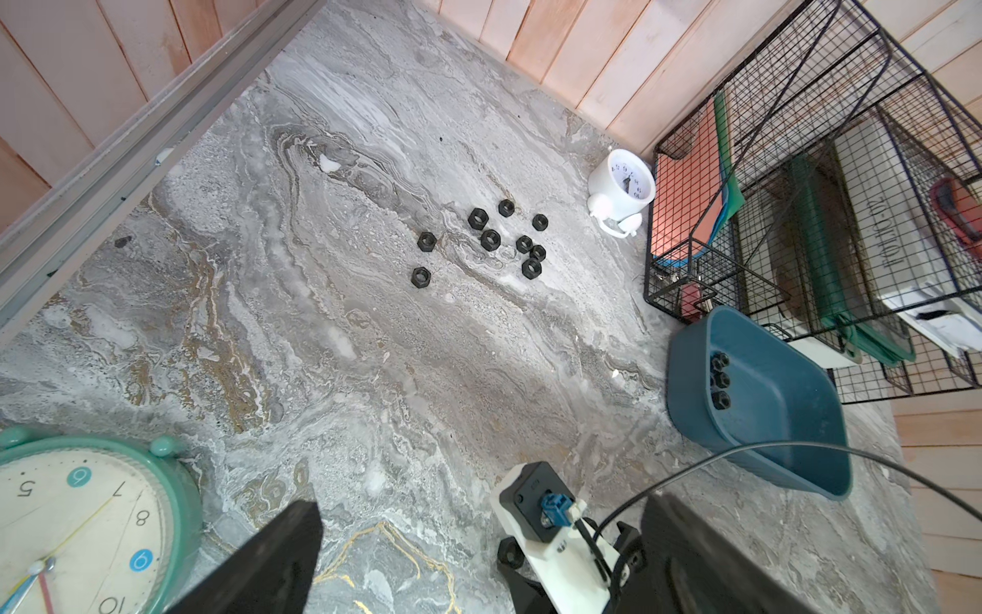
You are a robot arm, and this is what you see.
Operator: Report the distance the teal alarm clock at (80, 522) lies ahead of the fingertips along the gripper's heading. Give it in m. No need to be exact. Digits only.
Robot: 0.06
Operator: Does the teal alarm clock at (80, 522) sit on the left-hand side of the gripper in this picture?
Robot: yes
